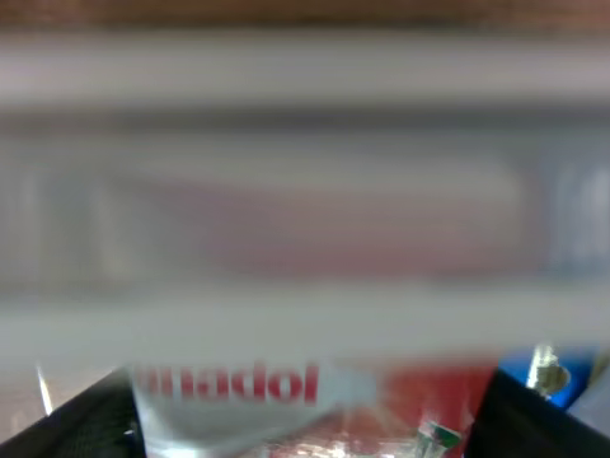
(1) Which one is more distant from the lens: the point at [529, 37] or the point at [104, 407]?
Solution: The point at [529, 37].
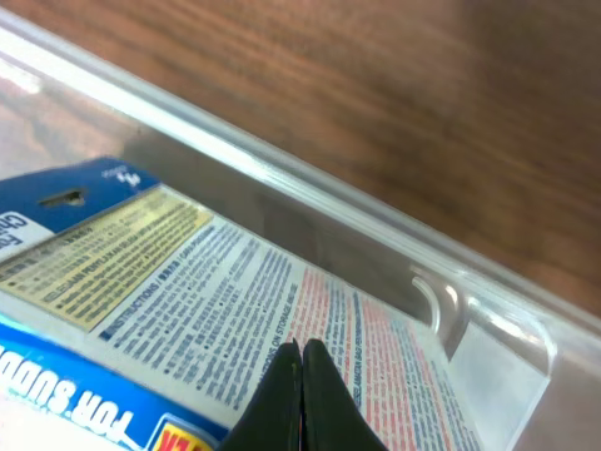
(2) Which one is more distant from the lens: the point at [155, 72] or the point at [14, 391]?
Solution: The point at [155, 72].
